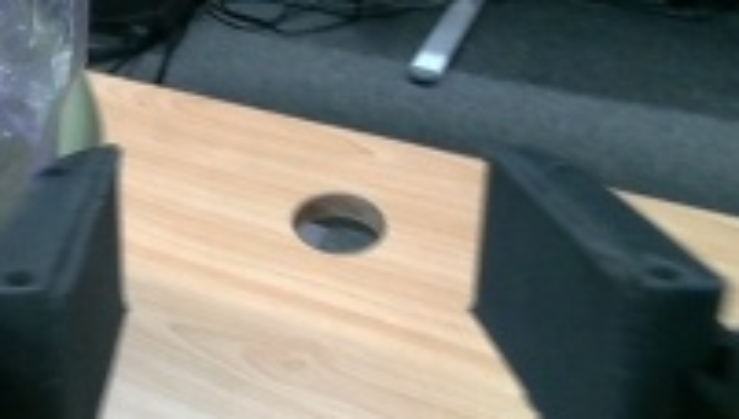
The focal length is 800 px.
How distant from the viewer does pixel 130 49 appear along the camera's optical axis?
1787 mm

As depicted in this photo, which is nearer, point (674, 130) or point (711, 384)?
point (711, 384)

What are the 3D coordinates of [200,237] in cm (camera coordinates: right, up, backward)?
(-9.0, -1.5, -41.6)

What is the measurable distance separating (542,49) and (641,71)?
0.217 m

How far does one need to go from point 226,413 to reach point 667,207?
270 mm

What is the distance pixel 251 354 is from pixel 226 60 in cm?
155.4

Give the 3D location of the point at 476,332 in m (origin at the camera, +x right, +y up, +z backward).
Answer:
(0.046, -0.056, -0.385)

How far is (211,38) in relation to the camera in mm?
1908

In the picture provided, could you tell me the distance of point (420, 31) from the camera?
197.8 centimetres

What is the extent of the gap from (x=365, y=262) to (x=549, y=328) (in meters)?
0.322

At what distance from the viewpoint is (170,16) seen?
183.9cm

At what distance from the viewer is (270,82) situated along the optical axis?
1769 millimetres

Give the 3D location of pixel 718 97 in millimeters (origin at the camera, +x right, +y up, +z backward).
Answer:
(725, 243, -1825)

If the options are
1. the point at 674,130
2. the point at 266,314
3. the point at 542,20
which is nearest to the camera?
the point at 266,314

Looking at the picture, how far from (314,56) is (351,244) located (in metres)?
1.489

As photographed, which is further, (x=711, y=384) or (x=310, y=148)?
(x=310, y=148)

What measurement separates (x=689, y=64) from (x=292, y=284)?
1.745 meters

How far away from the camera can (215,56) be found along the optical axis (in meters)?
1.838

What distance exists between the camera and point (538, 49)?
1.944 m

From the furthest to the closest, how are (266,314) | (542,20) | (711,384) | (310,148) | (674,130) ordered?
(542,20) > (674,130) > (310,148) > (266,314) > (711,384)

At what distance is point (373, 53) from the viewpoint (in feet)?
6.214

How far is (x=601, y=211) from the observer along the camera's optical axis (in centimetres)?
9.0
